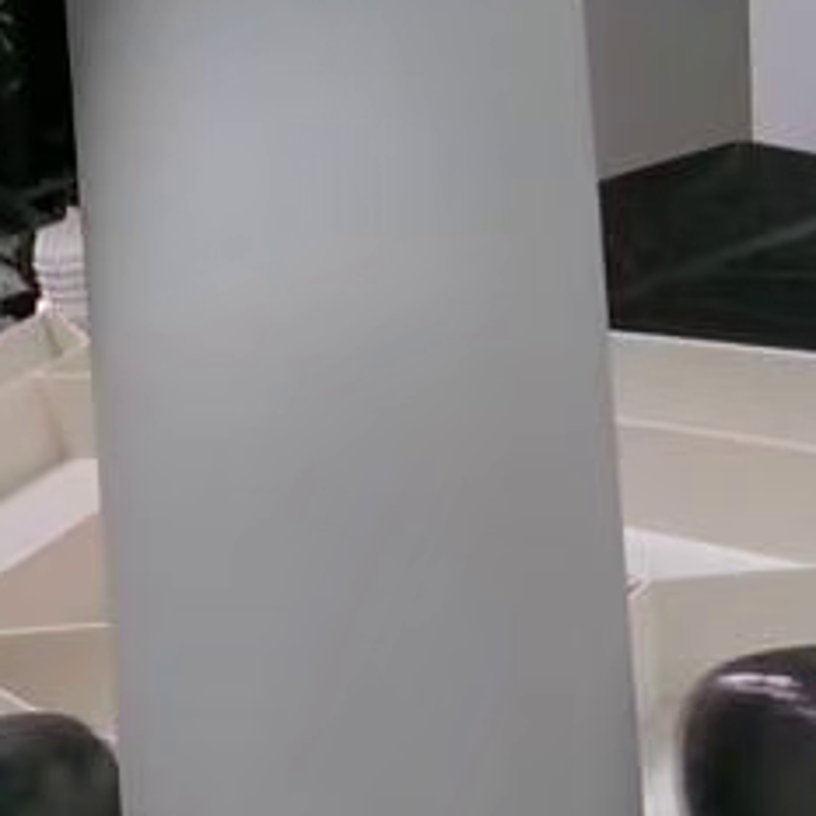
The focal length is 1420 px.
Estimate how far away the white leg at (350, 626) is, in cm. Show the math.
Actual span: about 3.1 cm
Edge pixels: (119, 643), (622, 607)
Span in the image = sqrt((622 - 119)^2 + (643 - 607)^2) = 504 px
Distance = focal length * actual span / span in the image = 1420 * 3.1 / 504 = 8.7 cm
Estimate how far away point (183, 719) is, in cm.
8.4
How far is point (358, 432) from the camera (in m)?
0.081
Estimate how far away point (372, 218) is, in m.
0.081
